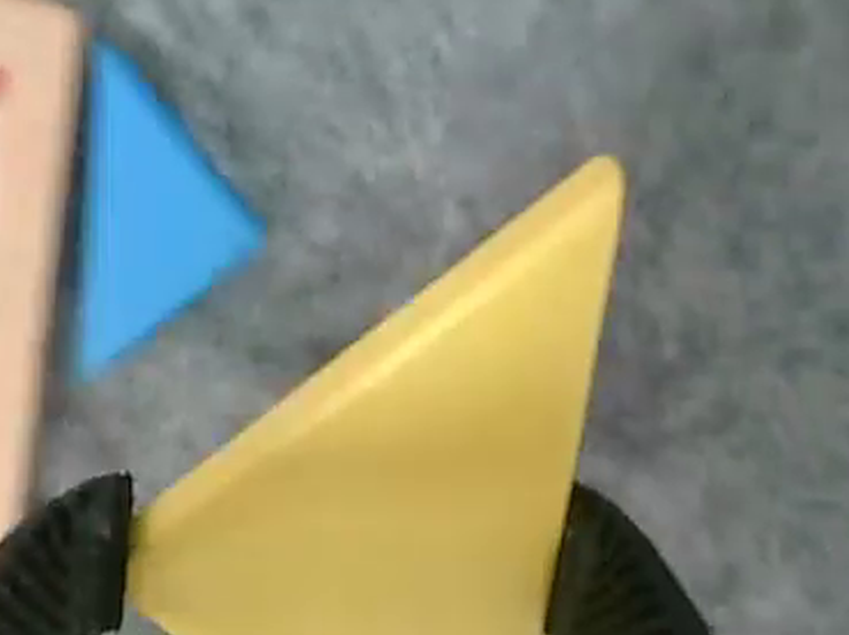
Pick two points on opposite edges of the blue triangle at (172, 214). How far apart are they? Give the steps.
Physical span ≈ 2.5 cm
Edge pixels: (83, 208), (259, 220)
Span in pixels = sqrt((259 - 83)^2 + (220 - 208)^2) = 176 px
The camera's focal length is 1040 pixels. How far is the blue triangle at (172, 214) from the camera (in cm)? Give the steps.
Depth = focal length * physical span / span in pixels = 1040 * 2.5 / 176 = 14.8 cm
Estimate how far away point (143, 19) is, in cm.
15.0
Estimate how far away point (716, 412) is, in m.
0.166
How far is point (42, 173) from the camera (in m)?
0.145
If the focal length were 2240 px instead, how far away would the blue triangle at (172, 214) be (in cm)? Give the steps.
Depth = focal length * physical span / span in pixels = 2240 * 2.5 / 176 = 31.8 cm
